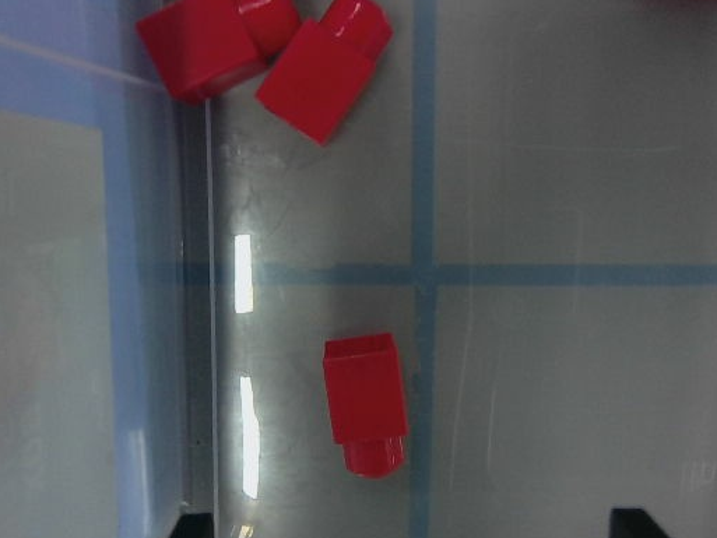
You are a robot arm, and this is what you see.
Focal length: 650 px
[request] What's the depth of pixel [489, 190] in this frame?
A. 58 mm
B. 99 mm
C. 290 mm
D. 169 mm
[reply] C
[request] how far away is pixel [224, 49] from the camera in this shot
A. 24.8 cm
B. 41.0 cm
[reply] A
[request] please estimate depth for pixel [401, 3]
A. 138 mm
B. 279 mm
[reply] B
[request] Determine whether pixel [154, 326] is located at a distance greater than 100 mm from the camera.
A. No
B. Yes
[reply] B
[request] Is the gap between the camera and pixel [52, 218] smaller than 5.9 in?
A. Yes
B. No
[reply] B
